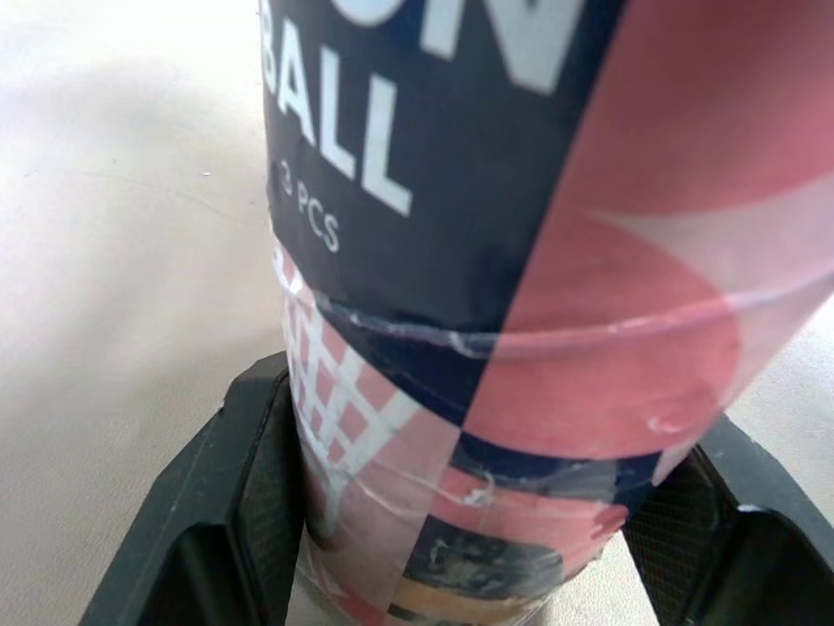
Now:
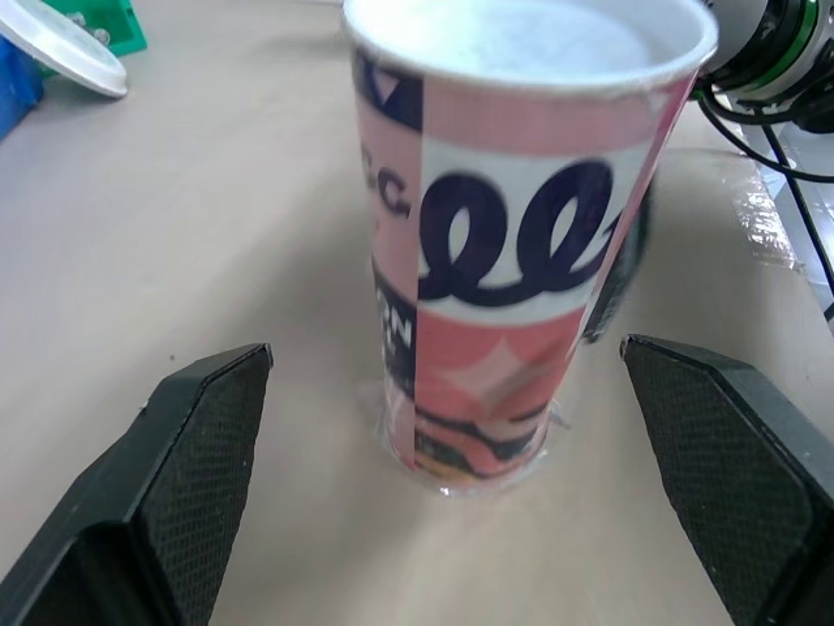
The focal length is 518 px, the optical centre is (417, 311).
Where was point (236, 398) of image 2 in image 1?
on the gripper
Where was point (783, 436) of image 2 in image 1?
on the gripper
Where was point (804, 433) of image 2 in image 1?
on the gripper
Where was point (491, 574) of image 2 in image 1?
out of view
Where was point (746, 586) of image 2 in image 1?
on the gripper
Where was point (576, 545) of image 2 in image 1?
out of view
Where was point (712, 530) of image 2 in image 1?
on the gripper
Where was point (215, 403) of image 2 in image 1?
on the gripper
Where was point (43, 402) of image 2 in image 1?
out of view
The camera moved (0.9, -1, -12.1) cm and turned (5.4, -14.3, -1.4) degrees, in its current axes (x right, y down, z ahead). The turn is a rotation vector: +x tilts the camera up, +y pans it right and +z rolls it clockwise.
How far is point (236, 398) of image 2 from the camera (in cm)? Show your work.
Same point in image 1: it moves with the camera, so can't triangulate
Estimated depth ~ 8.3 cm
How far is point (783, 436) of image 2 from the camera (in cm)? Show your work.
Same point in image 1: it moves with the camera, so can't triangulate
Estimated depth ~ 6.2 cm
